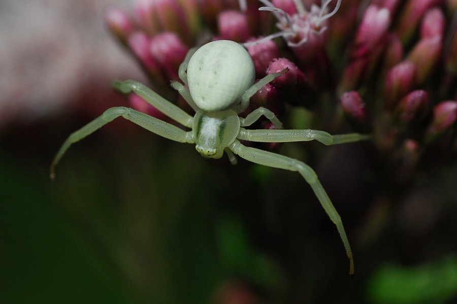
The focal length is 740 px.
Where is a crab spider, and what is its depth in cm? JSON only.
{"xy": [220, 116], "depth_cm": 6.0}
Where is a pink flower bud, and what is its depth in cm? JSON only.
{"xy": [144, 54], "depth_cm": 6.8}
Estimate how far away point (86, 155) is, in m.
0.086
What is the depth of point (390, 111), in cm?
6.4
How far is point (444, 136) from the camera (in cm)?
6.4
